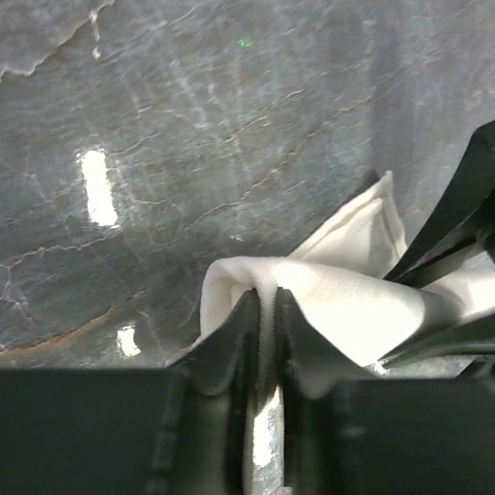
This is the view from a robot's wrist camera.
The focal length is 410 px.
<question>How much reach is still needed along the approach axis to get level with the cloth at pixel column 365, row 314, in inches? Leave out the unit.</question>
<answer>0.5</answer>
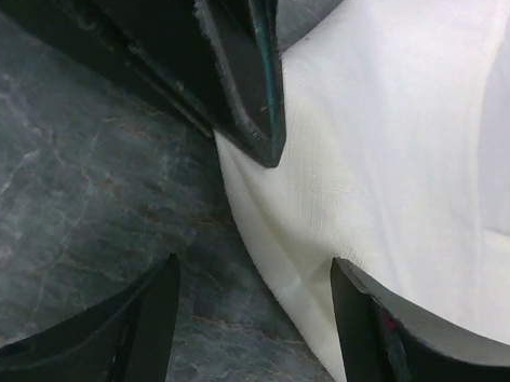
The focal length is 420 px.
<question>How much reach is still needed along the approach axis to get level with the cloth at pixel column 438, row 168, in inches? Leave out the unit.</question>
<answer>2.9</answer>
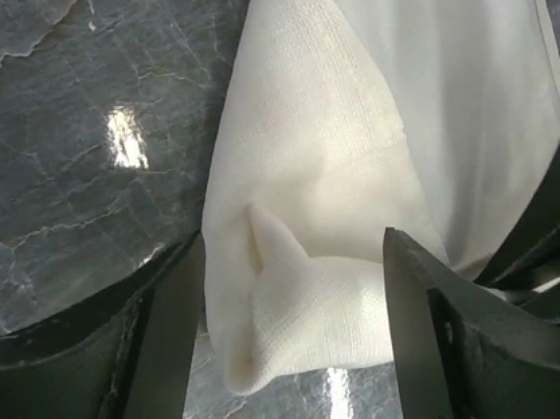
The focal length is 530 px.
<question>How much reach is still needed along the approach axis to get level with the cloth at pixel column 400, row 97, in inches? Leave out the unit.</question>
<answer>3.6</answer>
